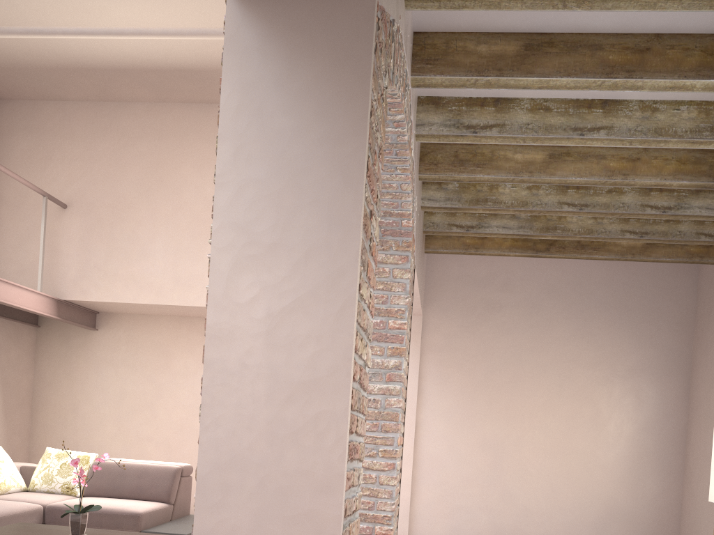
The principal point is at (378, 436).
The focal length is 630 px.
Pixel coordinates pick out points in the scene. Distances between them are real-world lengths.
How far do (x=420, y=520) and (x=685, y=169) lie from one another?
367cm

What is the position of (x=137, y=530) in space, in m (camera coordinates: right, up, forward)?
(-1.84, -0.72, 4.83)

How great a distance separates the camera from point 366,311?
1896mm

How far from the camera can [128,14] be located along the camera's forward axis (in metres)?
4.97

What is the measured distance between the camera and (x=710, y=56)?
2.67 meters

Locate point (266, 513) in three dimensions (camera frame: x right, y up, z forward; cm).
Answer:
(-29, -20, 162)

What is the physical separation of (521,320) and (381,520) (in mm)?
3043

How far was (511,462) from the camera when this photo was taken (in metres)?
6.04

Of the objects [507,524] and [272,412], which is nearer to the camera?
[272,412]

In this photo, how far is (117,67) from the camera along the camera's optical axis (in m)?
5.76

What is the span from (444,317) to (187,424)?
3.09 m

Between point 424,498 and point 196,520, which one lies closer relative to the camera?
point 196,520

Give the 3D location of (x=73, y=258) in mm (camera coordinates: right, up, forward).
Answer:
(-3109, 1818, 6445)

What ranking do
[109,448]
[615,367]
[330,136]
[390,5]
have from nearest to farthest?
[330,136] < [390,5] < [615,367] < [109,448]

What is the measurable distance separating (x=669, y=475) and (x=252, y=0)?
5.46 meters

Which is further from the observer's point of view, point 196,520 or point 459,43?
point 459,43

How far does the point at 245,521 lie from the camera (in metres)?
1.62

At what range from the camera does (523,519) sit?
6.03 m

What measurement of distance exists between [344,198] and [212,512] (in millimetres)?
867

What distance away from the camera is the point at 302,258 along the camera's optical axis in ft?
5.27

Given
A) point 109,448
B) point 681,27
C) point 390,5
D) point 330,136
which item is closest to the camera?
point 330,136

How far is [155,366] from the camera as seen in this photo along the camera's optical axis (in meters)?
7.08

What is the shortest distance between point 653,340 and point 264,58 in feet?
16.9
